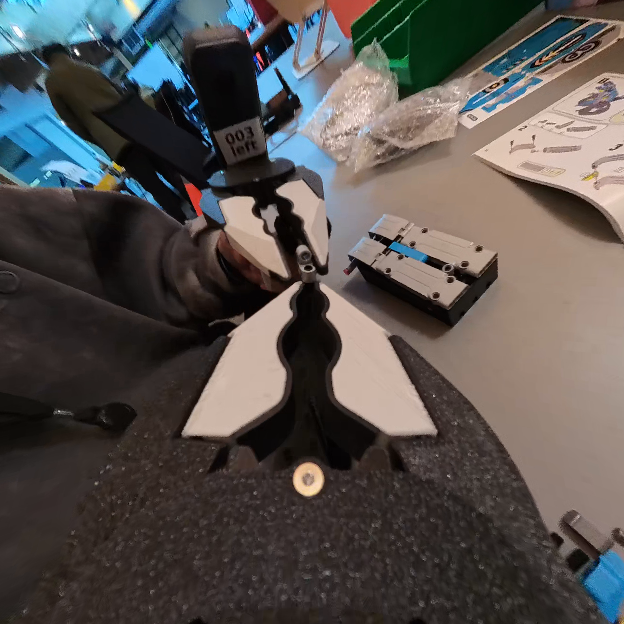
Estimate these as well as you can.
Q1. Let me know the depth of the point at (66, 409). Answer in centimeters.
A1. 25.2 cm.

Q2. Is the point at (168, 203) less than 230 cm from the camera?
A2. Yes.

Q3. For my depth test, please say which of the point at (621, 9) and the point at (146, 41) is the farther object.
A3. The point at (146, 41).

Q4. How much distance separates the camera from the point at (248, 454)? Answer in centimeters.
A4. 5.9 cm.

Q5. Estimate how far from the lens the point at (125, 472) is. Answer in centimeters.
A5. 5.6 cm.

